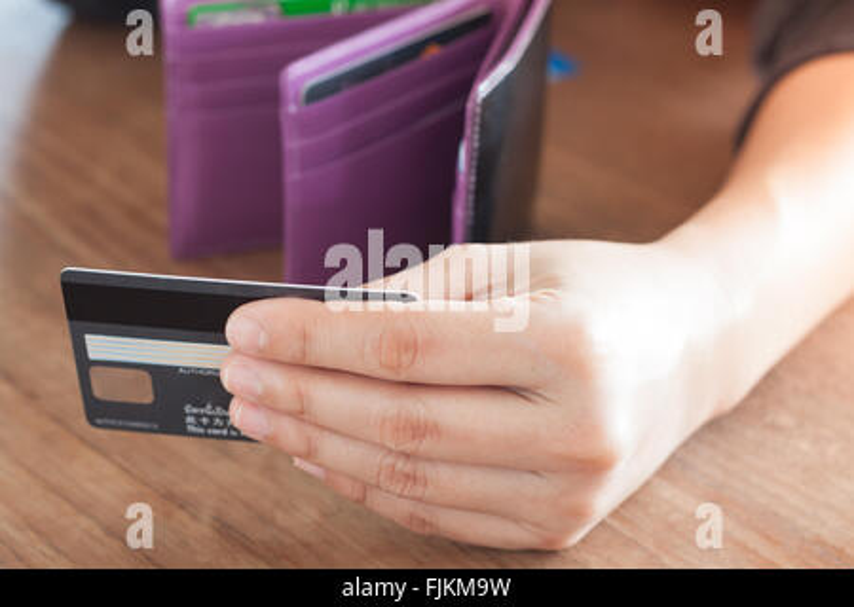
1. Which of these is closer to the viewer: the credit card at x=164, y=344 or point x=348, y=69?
the credit card at x=164, y=344
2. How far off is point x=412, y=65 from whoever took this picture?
approximately 489 millimetres
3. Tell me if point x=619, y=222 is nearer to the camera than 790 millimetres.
yes
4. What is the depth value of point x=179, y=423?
approximately 425 millimetres
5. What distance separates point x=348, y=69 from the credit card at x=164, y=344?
approximately 108 millimetres
